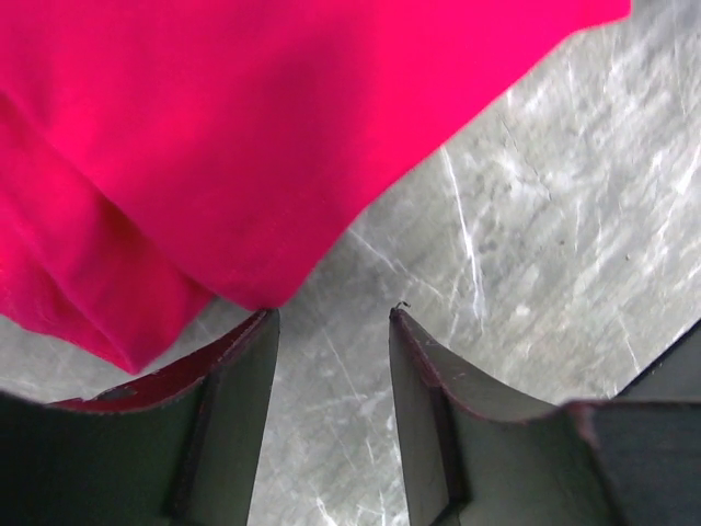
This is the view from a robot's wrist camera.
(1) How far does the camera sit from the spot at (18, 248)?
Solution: It's about 10.6 centimeters away.
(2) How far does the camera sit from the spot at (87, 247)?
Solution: It's about 11.0 centimeters away.
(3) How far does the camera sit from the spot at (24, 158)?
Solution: It's about 10.1 centimeters away.
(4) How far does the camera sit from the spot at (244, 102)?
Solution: It's about 11.3 centimeters away.
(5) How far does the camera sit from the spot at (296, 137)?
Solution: It's about 12.3 centimeters away.
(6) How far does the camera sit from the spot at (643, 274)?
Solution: It's about 21.2 centimeters away.
